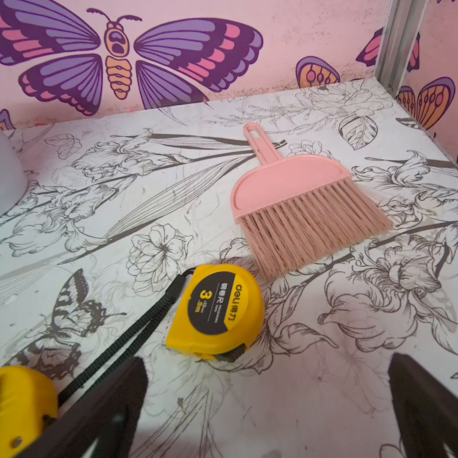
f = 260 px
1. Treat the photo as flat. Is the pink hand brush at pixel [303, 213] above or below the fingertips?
above
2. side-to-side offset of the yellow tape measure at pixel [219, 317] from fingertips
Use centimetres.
3.0 to the left
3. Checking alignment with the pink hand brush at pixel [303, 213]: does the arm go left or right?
right
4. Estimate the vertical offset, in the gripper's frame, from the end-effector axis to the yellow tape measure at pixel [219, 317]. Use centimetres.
2.9 down
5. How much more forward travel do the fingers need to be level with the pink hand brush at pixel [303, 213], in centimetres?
14.3
